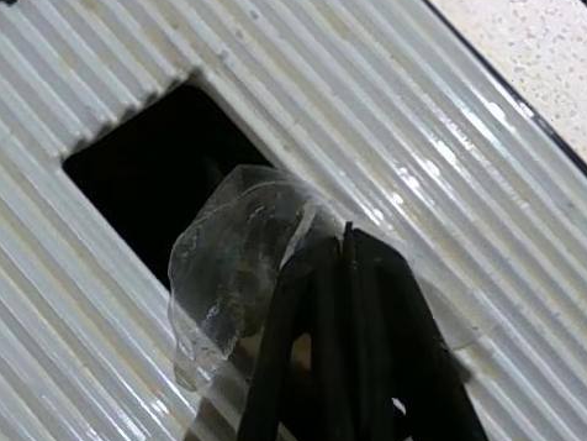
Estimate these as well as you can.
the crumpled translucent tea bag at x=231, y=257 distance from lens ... 12 centimeters
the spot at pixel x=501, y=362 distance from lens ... 13 centimeters
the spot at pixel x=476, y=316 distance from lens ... 14 centimeters
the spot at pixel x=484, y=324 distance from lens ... 14 centimeters
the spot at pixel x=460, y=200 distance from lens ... 14 centimeters
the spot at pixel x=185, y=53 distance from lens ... 14 centimeters
